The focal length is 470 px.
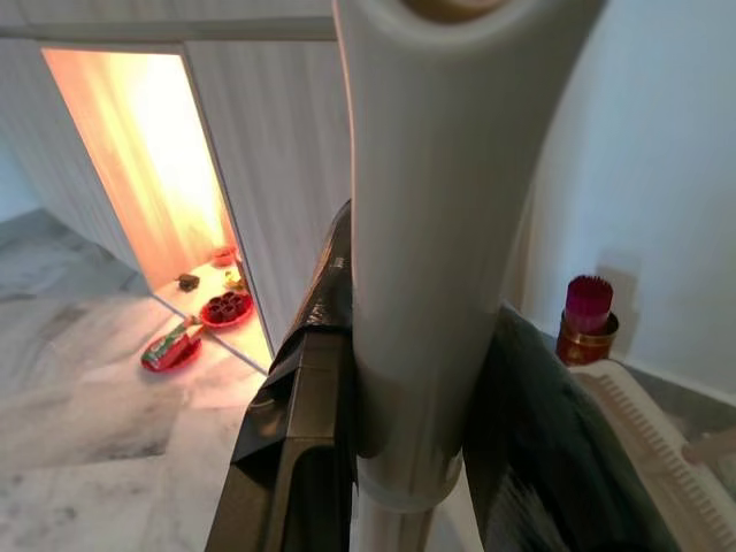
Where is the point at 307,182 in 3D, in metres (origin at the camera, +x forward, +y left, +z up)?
(0.691, 0.099, 0.138)

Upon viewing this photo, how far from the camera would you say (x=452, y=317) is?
0.061 m

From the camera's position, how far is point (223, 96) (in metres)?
0.727

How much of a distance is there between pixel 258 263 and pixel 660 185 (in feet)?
2.394

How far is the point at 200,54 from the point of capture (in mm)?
712

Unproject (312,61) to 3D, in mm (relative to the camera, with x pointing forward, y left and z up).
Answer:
(566, 76, 260)

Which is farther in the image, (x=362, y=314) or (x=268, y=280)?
(x=268, y=280)

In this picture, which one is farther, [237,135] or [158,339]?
[158,339]

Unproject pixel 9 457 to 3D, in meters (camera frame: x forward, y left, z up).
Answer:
(1.025, 0.803, -0.399)

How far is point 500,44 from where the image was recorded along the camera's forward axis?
2.13 inches

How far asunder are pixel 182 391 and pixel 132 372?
17.7cm

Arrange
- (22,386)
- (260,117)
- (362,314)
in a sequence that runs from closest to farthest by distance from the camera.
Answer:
(362,314)
(260,117)
(22,386)

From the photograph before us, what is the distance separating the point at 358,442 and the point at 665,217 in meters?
0.886

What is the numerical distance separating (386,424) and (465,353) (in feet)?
0.066

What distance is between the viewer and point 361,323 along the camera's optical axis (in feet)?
0.221

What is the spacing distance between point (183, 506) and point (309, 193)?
660mm

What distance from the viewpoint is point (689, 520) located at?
477 mm

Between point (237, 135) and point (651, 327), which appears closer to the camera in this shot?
point (237, 135)

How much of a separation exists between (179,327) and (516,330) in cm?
131.5

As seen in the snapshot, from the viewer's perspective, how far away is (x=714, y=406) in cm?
89.7

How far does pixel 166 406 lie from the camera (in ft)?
3.614

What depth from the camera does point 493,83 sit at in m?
0.056

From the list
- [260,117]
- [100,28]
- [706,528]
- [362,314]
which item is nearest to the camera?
[362,314]
